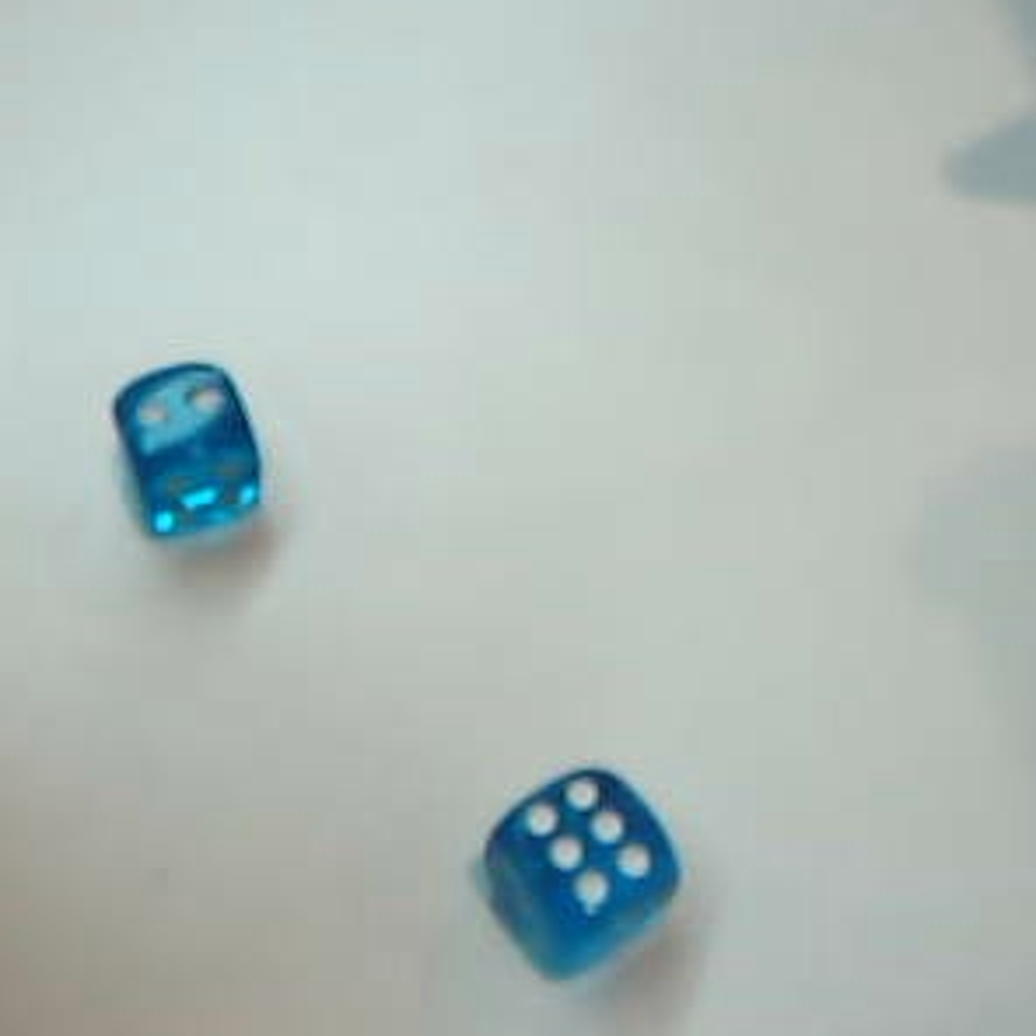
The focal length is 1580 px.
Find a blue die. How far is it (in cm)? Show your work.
Position in the image: (586, 873)
Endpoints: (504, 923), (652, 816)
Apparent size = √((652 - 504)² + (923 - 816)²) = 183 px
True size ≈ 1.4 cm
Distance = focal length × true size / apparent size = 1580 × 1.4 / 183 = 12.1 cm
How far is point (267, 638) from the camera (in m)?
0.145
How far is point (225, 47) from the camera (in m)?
0.189
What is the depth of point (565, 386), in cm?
16.1
